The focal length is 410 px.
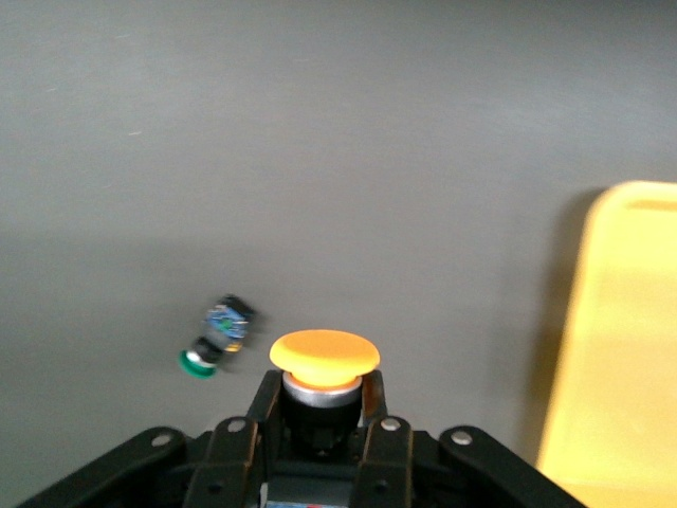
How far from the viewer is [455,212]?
0.372 m

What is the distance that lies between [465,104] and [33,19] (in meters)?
0.387

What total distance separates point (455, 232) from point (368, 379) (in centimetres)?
25.5

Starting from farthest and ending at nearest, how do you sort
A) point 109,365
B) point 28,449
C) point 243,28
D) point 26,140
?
point 28,449
point 109,365
point 26,140
point 243,28

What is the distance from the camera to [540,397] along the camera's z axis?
407 millimetres

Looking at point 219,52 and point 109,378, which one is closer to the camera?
point 219,52

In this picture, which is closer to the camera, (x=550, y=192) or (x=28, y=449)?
(x=550, y=192)

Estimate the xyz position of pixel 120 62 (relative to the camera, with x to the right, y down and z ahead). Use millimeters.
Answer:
(-198, -172, 362)

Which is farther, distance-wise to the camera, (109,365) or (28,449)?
(28,449)

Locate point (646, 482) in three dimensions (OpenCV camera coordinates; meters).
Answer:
(0.314, 0.233, 0.419)

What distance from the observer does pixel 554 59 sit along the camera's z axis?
33.9 centimetres

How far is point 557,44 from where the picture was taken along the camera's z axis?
33.6 centimetres

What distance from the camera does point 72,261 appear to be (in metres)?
0.408

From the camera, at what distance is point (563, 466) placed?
1.376ft

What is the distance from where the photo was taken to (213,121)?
368 millimetres

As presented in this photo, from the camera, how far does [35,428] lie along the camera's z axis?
0.455 metres

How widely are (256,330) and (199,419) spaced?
0.125 m

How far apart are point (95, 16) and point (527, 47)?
1.221ft

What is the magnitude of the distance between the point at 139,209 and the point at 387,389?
30.3 centimetres

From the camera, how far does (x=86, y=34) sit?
1.177 ft

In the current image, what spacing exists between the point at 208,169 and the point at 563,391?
1.258 feet

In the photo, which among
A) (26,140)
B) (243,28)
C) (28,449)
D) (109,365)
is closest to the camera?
(243,28)

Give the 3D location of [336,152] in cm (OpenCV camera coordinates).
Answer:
(-0.4, -9.2, 36.8)
